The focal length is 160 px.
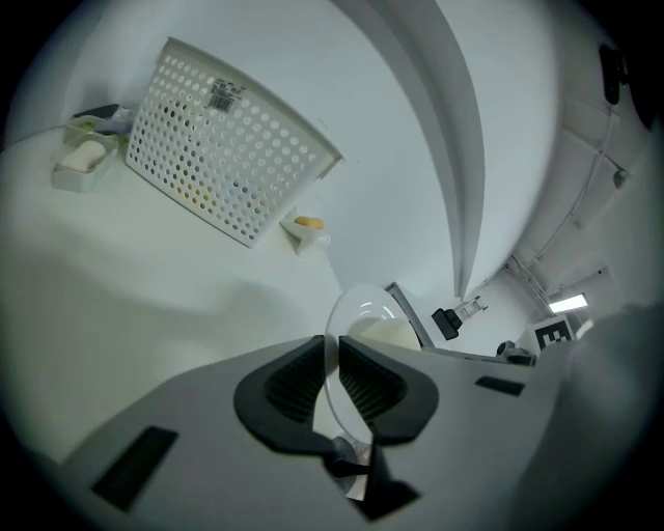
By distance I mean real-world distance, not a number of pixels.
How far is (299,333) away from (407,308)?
1.124 m

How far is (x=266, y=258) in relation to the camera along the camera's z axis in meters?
0.278

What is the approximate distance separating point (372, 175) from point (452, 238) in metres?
0.980

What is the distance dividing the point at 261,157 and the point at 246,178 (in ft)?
0.122

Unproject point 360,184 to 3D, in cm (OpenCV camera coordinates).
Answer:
(11.1, -29.1, 53.9)

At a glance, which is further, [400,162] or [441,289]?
[441,289]

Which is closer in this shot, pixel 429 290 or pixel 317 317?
pixel 317 317

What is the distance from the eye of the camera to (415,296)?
167.4cm

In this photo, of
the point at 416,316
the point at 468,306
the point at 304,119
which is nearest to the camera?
the point at 304,119

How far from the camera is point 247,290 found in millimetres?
205

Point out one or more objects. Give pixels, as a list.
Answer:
- plate (358, 310)
- bun (390, 334)

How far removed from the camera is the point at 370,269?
97.3 centimetres

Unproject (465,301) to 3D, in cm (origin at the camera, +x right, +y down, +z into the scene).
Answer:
(353.7, 102.9, 329.6)

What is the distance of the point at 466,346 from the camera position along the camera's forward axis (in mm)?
2863

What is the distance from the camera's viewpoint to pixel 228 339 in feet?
0.471

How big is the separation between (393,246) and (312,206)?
0.557 m

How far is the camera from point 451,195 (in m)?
0.719

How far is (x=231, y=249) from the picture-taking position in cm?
22.7
